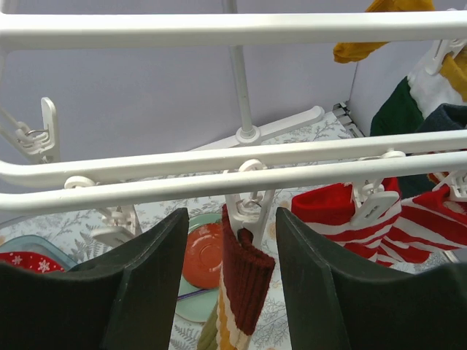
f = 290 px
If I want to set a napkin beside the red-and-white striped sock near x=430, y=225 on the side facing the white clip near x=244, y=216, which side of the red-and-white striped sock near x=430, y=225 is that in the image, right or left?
left
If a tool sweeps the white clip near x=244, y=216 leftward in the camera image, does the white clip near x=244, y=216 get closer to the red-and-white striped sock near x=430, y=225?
no
